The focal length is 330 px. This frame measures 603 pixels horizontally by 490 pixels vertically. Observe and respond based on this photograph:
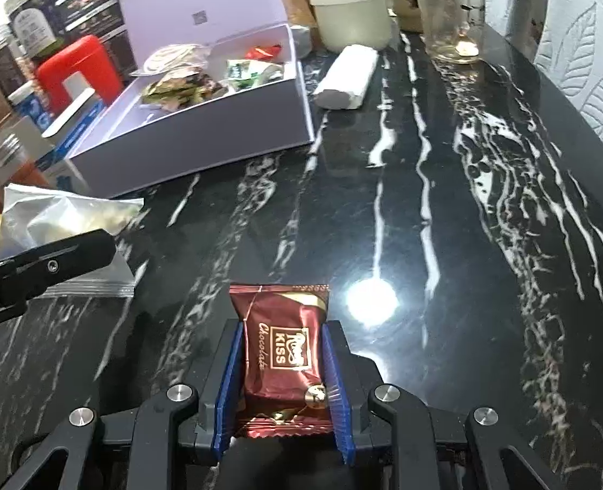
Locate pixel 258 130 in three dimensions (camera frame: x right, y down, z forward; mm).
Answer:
(-33, -90, 248)

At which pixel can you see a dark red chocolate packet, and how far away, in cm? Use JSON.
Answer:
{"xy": [282, 348], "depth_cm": 10.9}

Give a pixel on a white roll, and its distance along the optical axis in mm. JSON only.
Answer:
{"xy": [344, 76], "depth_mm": 288}

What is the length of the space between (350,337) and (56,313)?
0.722ft

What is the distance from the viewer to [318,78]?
1.135ft

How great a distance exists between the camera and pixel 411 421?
0.214 feet

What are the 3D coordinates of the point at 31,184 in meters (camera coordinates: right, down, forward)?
(-0.291, -0.066, 0.268)

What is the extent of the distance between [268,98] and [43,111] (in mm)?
272

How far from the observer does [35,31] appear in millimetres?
247

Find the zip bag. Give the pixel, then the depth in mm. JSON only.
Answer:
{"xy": [48, 219], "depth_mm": 139}

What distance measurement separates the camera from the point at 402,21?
40.2 cm

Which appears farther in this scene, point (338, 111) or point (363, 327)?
point (338, 111)

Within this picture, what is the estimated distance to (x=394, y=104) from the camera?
276 millimetres

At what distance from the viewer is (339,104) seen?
282 millimetres

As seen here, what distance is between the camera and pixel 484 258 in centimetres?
15.9

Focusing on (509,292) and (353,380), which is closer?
(353,380)

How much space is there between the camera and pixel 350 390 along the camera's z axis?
7.8cm

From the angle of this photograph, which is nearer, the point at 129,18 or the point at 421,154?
the point at 421,154

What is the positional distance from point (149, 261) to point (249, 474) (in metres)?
0.157

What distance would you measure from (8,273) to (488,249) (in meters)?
0.223
